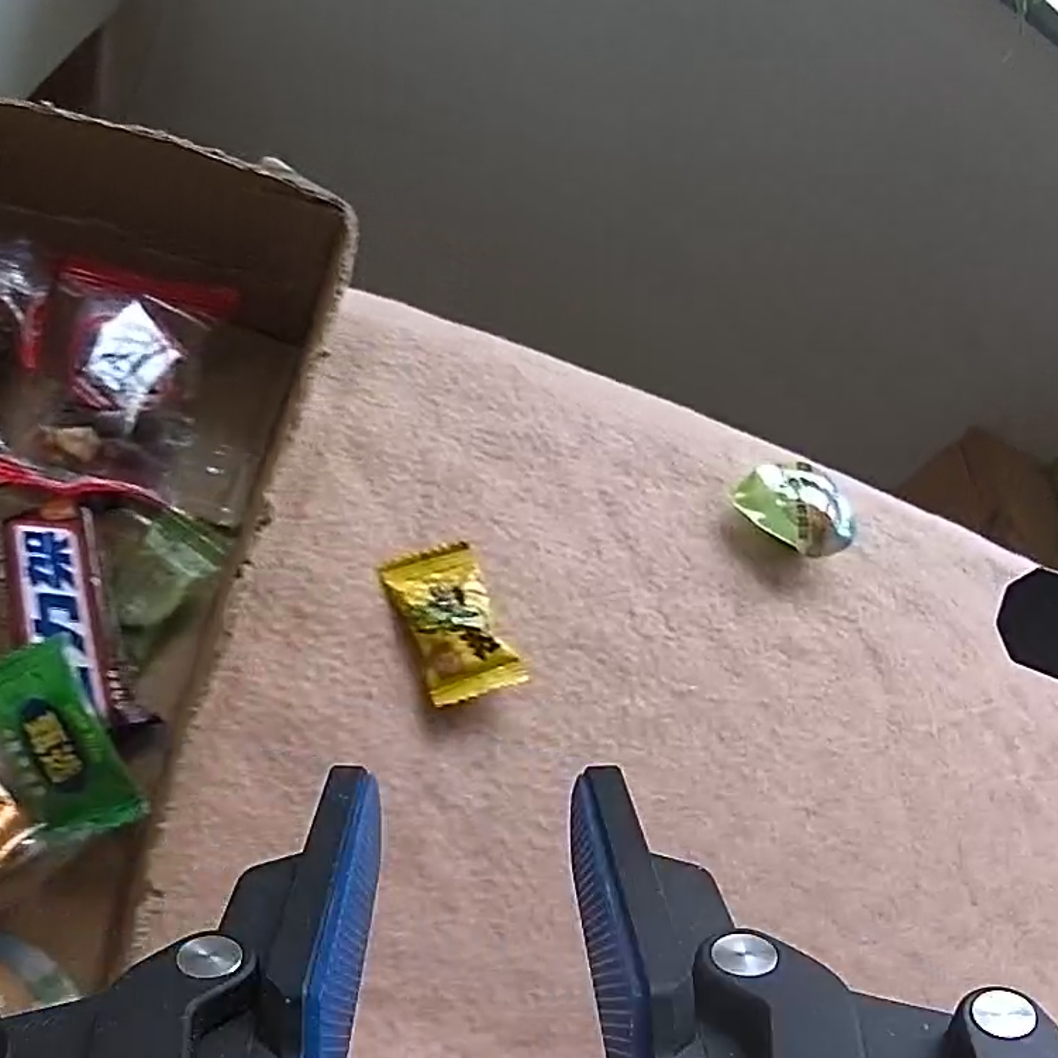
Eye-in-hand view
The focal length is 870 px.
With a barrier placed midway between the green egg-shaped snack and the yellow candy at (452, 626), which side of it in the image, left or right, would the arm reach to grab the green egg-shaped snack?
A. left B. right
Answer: B
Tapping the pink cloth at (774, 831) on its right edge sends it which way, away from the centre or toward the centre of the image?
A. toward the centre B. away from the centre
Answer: A
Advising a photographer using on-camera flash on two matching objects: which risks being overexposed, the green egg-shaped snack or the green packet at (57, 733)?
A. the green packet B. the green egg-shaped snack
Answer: A
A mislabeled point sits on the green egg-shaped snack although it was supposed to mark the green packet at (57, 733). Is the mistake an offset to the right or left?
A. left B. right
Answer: B
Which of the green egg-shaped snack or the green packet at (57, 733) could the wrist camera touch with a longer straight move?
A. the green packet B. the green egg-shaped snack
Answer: B
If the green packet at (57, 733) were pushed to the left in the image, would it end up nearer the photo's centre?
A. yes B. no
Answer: B
